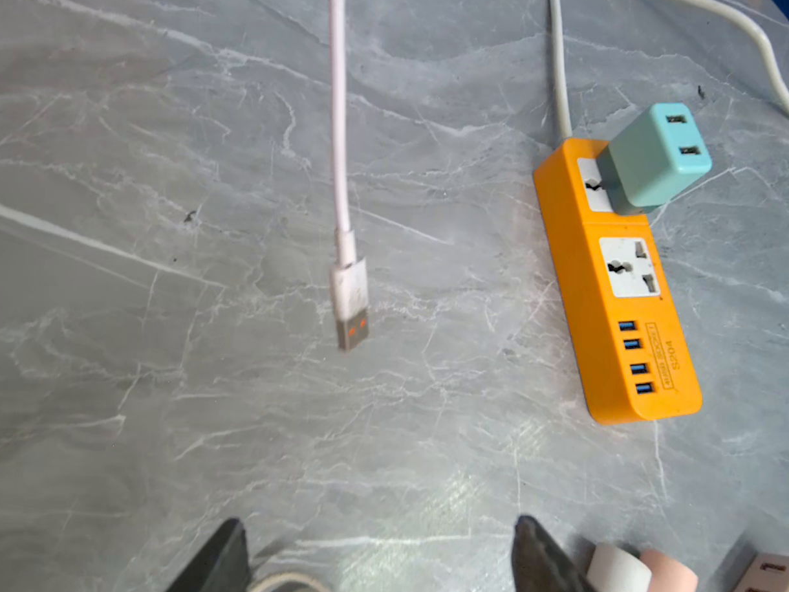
> Is the pixel column number of the power strip lower than that of the image's centre column?
no
> If you read the photo like a line of English text, does the power strip come after or before the middle?
after
